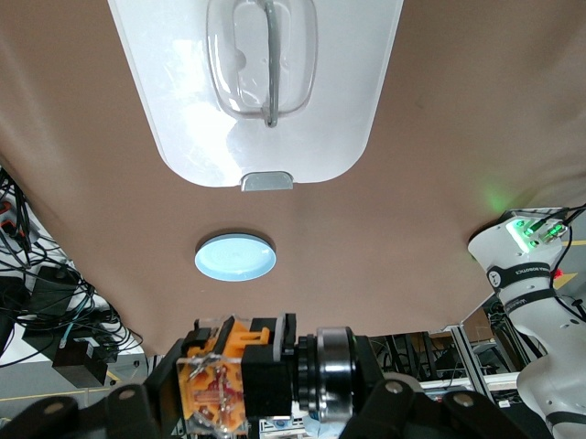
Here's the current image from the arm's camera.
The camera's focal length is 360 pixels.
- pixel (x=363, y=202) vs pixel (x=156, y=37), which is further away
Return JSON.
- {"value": "pixel (x=363, y=202)"}
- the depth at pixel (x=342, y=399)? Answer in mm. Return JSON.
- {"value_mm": 126}
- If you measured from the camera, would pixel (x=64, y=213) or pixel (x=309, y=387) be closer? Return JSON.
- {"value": "pixel (x=309, y=387)"}
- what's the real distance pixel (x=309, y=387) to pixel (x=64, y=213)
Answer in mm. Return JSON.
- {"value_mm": 697}
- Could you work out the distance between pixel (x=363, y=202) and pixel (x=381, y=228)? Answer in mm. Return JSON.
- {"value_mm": 109}
